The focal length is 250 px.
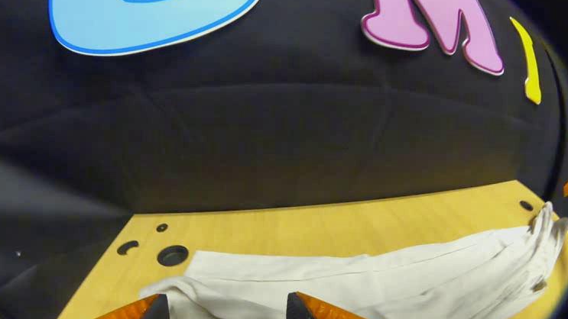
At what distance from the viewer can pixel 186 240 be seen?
0.387 m

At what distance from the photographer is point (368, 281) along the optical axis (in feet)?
0.922

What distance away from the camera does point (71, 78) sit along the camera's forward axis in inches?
9.41

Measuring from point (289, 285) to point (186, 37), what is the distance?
14.95 inches

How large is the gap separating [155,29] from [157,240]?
40.0 centimetres

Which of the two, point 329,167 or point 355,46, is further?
point 329,167

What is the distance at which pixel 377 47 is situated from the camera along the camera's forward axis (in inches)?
11.11

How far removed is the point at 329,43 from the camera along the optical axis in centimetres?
27.8

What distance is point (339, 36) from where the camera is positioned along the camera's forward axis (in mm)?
273

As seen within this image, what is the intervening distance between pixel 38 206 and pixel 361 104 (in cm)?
65.2

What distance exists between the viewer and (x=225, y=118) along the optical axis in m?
0.327

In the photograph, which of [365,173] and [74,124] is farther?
[365,173]

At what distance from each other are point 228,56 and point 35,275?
689mm

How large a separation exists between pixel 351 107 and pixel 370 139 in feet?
0.233

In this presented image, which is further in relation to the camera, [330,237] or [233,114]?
[330,237]

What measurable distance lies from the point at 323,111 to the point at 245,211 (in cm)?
27.7

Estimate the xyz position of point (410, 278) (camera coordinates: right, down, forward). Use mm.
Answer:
(191, 176, 275)

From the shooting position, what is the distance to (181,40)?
0.817ft

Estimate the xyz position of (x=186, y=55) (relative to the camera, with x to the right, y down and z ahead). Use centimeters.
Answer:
(-11.1, -15.3, 26.4)

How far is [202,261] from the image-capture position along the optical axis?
331 millimetres

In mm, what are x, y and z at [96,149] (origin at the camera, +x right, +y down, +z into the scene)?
(-303, -30, 317)
